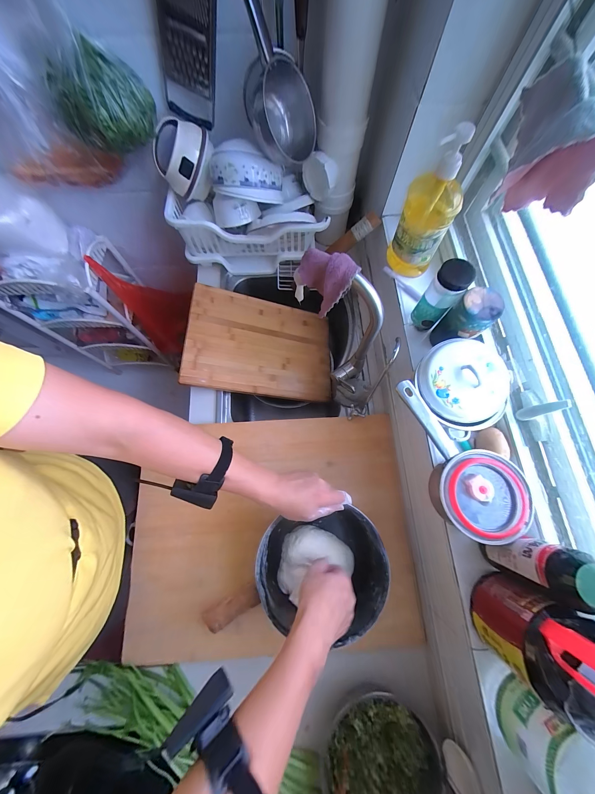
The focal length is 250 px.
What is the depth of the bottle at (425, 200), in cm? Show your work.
Edge pixels: (462, 122), (408, 278)
Physical span ≈ 33.3 cm
Span in the image = √((462 − 408)² + (278 − 122)²) = 165 px
Depth = focal length × physical span / span in the image = 250 × 33.3 / 165 = 50.5 cm
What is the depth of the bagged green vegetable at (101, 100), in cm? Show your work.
Edge pixels: (55, 56), (146, 144)
Physical span ≈ 29.0 cm
Span in the image = √((146 − 55)² + (144 − 56)²) = 127 px
Depth = focal length × physical span / span in the image = 250 × 29.0 / 127 = 57.1 cm
